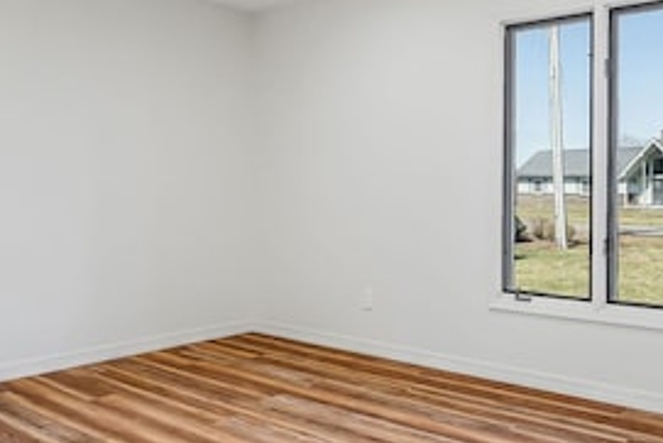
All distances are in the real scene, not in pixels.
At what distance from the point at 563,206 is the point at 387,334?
1.52 m

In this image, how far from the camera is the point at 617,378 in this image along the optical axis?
385cm

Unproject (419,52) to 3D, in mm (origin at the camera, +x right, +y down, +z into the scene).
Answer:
(589, -1107, 4766)

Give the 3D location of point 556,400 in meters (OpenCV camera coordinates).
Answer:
(1.23, 0.96, 3.95)

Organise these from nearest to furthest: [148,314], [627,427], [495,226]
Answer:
1. [627,427]
2. [495,226]
3. [148,314]

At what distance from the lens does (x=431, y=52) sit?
469 cm

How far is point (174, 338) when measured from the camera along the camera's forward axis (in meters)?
5.49

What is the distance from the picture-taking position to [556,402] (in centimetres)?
391

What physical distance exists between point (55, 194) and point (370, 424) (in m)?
2.54

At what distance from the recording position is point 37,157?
4.76 metres

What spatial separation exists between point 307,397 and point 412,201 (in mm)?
1456

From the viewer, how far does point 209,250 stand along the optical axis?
18.7 ft

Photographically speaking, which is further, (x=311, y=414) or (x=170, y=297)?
(x=170, y=297)

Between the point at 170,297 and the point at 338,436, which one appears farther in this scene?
the point at 170,297

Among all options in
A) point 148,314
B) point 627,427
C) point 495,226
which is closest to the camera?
point 627,427

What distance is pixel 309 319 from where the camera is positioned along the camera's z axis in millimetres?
5588

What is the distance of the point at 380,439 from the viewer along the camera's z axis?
136 inches

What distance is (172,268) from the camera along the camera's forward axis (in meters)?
5.49

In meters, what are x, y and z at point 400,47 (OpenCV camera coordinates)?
(0.47, -1.16, 4.88)

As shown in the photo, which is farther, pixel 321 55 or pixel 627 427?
pixel 321 55

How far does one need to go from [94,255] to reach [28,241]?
0.44 metres

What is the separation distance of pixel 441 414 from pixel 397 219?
60.8 inches

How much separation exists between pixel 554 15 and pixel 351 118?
165 centimetres
